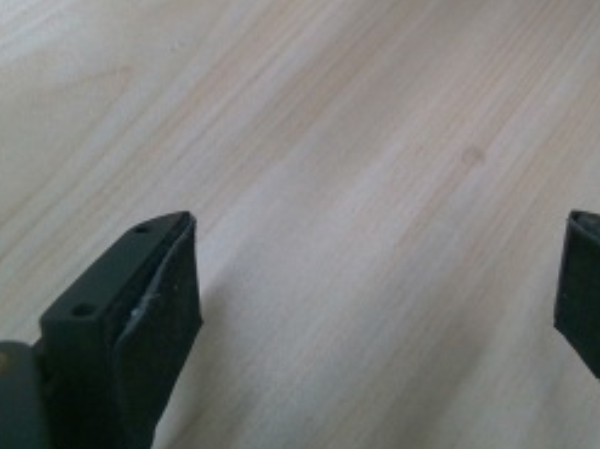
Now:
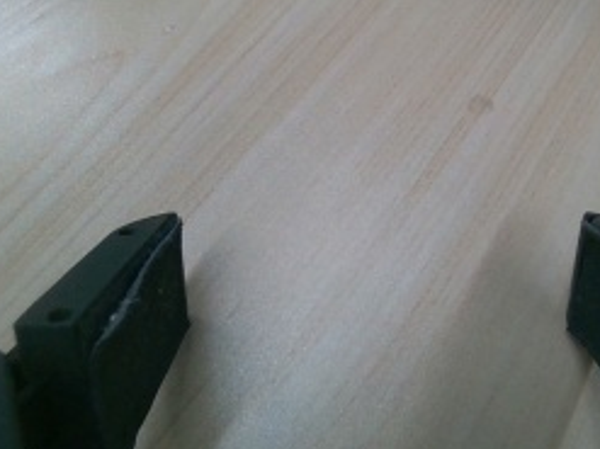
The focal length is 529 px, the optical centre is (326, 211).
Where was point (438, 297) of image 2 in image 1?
[415, 346]
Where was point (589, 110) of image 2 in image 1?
[573, 170]
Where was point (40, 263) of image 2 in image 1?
[48, 285]
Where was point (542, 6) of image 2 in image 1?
[544, 54]
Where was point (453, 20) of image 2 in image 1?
[456, 62]
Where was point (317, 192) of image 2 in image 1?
[312, 234]
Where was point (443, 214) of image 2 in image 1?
[427, 265]
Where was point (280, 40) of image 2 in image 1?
[288, 68]
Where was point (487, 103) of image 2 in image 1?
[479, 154]
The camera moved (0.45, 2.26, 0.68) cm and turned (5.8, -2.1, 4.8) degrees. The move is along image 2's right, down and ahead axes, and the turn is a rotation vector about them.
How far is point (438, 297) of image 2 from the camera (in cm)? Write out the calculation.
Same point in image 1: (415, 346)
Lens distortion: small
Without the rotation = (415, 346) rotated by (-5.8, 2.1, -4.8) degrees = (452, 397)
Parallax in y = 397 - 297 = 100 px
Pixels from centre = 397 - 211 = 186 px
Depth = (focal length * move down - pixels from centre * move ahead) / parallax = (529 * 2.26 - 186 * 0.68) / 100 = (1195.54 - 126.48) / 100 = 1069.06 / 100 = 10.7 cm
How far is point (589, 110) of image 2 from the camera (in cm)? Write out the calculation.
Same point in image 1: (573, 170)
Lens distortion: small
Without the rotation = (573, 170) rotated by (-5.8, 2.1, -4.8) degrees = (594, 202)
Parallax in y = 202 - 110 = 92 px
Pixels from centre = 202 - 211 = -9 px
Depth = (focal length * move down - pixels from centre * move ahead) / parallax = (529 * 2.26 - (-9) * 0.68) / 92 = (1195.54 - (-6.12)) / 92 = 1201.66 / 92 = 13.1 cm
